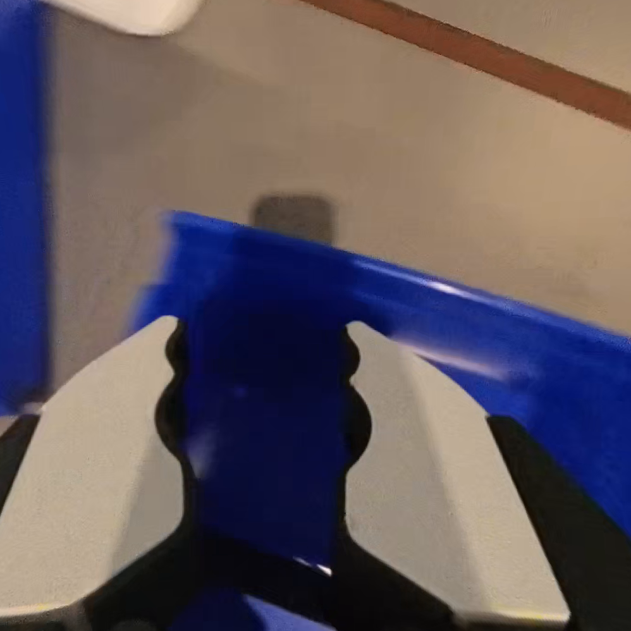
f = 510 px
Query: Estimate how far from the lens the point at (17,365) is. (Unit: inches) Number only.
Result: 10.5
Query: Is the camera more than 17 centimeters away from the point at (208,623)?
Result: Yes.
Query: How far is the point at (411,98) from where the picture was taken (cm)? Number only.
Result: 33.7
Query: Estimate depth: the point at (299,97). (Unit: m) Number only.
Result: 0.338
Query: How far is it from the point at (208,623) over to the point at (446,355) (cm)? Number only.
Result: 20.6
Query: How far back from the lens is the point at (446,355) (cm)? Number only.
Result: 29.9
